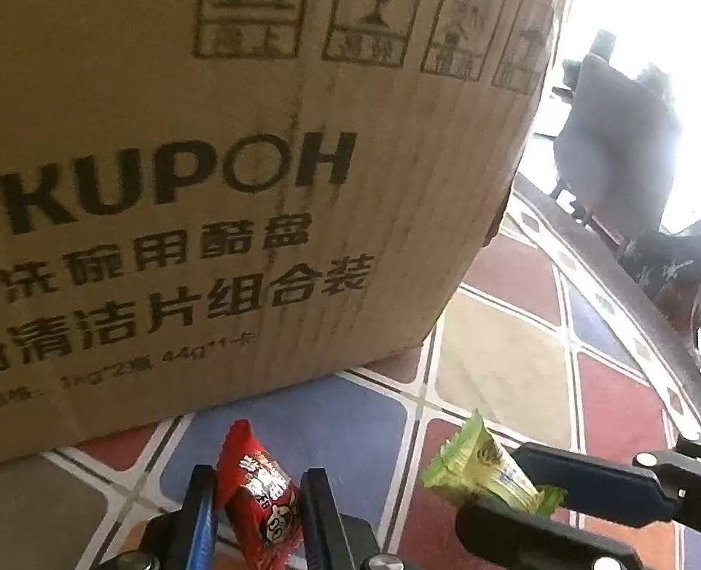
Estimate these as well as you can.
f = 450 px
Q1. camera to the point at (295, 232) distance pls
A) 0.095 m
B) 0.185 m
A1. A) 0.095 m

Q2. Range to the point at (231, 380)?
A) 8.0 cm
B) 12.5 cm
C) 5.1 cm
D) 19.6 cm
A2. B) 12.5 cm

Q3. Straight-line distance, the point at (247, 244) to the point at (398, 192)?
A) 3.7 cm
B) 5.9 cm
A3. A) 3.7 cm

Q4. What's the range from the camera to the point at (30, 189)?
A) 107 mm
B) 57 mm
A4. B) 57 mm

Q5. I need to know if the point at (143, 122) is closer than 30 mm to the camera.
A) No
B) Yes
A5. A) No

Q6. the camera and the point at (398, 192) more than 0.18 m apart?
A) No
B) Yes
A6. A) No

